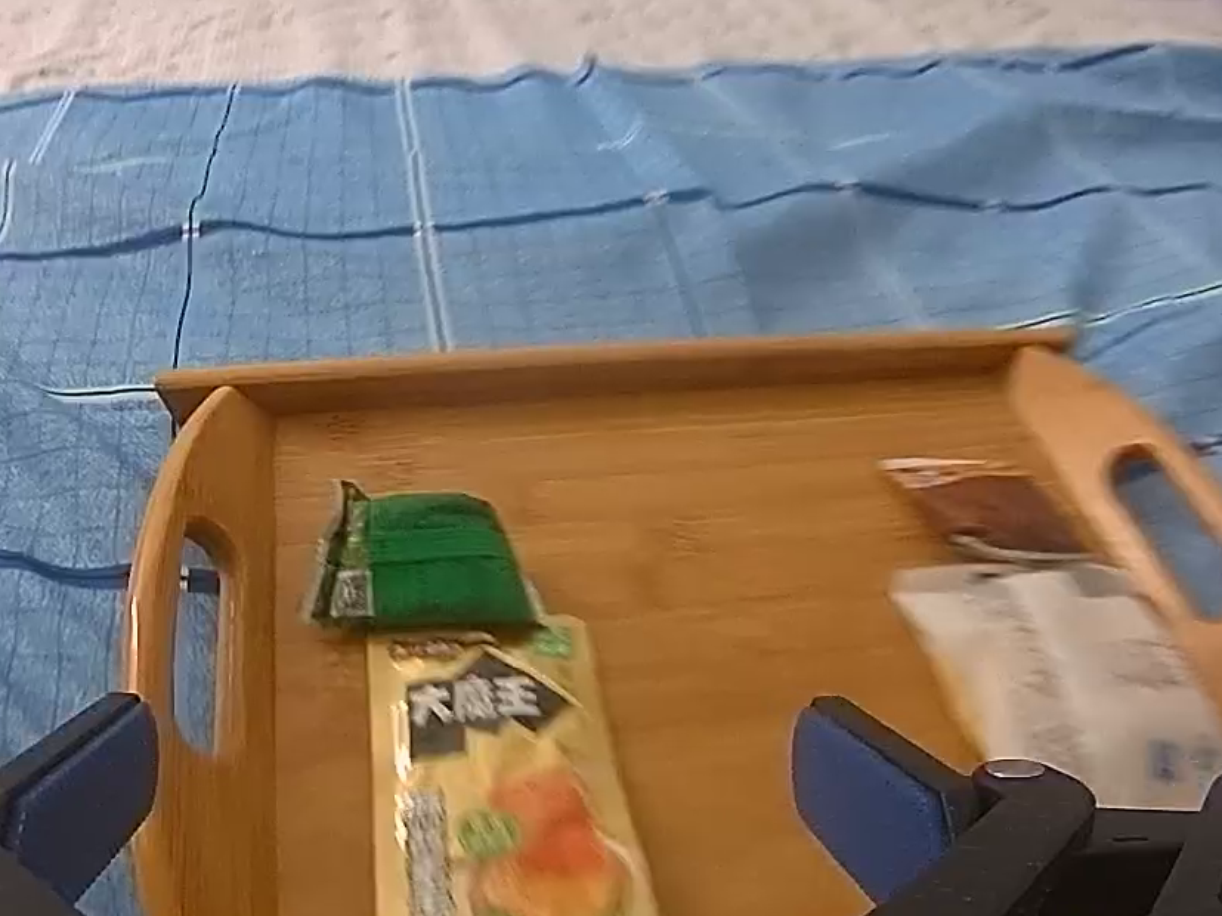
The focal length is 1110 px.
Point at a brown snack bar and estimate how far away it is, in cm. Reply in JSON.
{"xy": [984, 513], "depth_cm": 34.3}
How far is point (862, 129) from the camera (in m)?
0.625
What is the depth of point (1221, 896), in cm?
6.9
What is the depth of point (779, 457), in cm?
38.7
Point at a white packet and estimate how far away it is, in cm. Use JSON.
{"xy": [1066, 675], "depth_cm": 27.5}
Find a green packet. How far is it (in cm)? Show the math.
Pixel: (430, 559)
Endpoints: (320, 556), (523, 575)
Size in the image = √((523 - 320)² + (575 - 556)²) = 204 px
True size ≈ 6.0 cm
Depth = focal length × true size / size in the image = 1110 × 6.0 / 204 = 32.6 cm
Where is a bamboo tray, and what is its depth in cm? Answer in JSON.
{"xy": [639, 426], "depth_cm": 39.8}
